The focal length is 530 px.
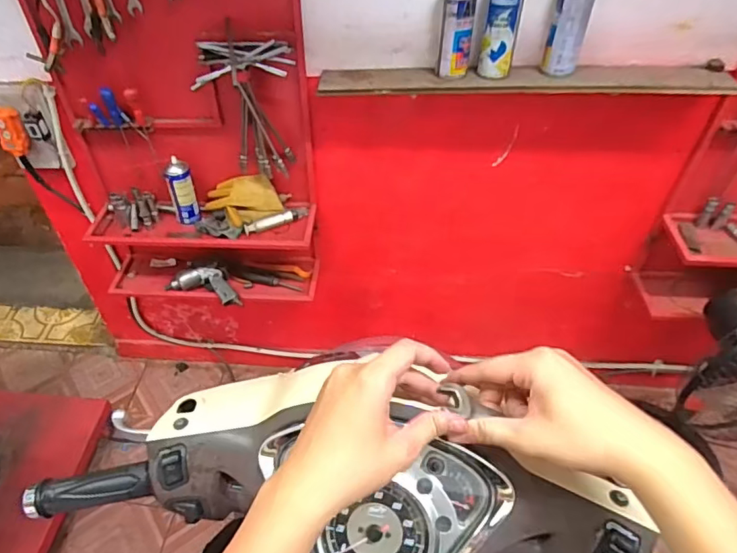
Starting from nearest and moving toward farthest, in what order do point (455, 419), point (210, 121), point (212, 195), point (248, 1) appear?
point (455, 419)
point (248, 1)
point (210, 121)
point (212, 195)

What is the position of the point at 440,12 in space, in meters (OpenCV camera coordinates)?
(0.129, -0.506, 1.063)

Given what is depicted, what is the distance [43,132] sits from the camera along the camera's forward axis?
121.0cm

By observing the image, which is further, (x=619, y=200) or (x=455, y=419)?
(x=619, y=200)

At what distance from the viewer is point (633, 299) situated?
5.386 feet

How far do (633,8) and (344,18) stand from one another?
1.806 ft

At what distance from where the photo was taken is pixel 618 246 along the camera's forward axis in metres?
1.473

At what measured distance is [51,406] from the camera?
1.610 metres

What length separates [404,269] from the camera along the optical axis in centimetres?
154.8

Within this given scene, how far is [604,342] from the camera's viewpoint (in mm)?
1700

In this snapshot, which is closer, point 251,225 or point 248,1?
point 248,1

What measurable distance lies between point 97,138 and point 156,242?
11.15 inches

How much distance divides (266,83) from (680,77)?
82.8 centimetres

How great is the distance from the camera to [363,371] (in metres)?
0.362

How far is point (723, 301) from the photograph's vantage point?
124.0cm

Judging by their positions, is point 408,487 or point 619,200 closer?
point 408,487

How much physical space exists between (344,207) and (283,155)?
0.242 m

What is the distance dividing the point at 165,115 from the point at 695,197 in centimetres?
124.3

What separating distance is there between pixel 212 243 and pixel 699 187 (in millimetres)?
1145

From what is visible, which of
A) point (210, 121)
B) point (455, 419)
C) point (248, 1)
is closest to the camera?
point (455, 419)

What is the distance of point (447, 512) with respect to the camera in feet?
1.397

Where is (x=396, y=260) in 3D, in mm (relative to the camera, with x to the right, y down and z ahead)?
(68, -42, 1536)

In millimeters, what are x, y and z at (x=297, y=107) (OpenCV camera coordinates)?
(-168, -379, 1194)
